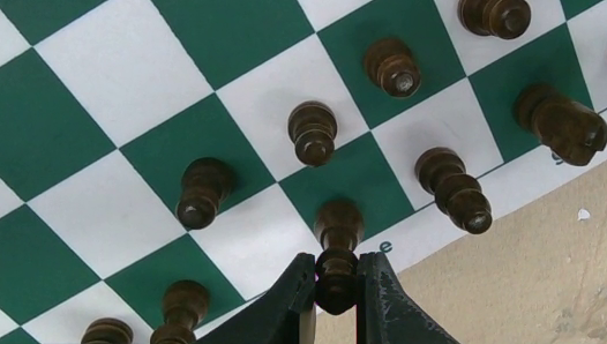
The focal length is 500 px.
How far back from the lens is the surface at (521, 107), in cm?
16.1cm
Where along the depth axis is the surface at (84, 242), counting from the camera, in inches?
7.2in
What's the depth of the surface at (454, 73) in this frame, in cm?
16.0cm
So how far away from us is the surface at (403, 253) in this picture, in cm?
18.9cm
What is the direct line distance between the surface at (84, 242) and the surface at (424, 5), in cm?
14.0cm
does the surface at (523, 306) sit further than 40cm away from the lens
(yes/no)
no
